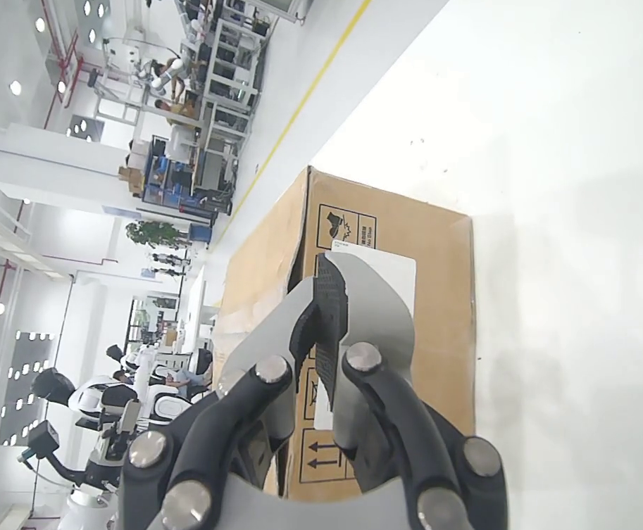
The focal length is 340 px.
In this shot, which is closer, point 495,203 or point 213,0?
point 495,203

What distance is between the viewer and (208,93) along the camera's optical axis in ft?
15.961

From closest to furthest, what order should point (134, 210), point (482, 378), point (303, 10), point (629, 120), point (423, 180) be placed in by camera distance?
1. point (629, 120)
2. point (482, 378)
3. point (423, 180)
4. point (303, 10)
5. point (134, 210)

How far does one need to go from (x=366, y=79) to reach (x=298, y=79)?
1458mm

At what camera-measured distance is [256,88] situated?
490.7 cm

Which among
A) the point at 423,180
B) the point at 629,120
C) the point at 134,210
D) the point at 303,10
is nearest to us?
the point at 629,120

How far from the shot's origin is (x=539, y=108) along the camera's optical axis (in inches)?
9.63

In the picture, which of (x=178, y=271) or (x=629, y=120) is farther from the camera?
(x=178, y=271)

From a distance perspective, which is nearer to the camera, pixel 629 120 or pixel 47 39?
pixel 629 120

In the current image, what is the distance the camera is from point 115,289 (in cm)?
703.6

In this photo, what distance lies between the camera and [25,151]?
16.550 feet

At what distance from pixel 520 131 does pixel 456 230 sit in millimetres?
89

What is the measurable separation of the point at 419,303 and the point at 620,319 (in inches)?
4.68

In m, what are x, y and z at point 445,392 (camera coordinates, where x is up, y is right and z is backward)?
(-0.092, 0.088, -0.238)

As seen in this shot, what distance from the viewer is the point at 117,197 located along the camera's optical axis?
552.4 cm

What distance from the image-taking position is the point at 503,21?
0.947ft

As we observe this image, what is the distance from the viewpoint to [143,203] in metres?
5.623

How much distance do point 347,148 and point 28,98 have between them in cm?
781.5

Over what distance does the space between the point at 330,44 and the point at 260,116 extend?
6.961 feet

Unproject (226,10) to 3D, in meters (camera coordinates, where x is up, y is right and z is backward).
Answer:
(3.537, -1.335, -4.638)

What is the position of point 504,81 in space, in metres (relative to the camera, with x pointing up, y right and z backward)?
(0.155, 0.153, -0.280)

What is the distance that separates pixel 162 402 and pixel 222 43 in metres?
4.873

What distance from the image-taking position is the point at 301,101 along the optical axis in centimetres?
295.4
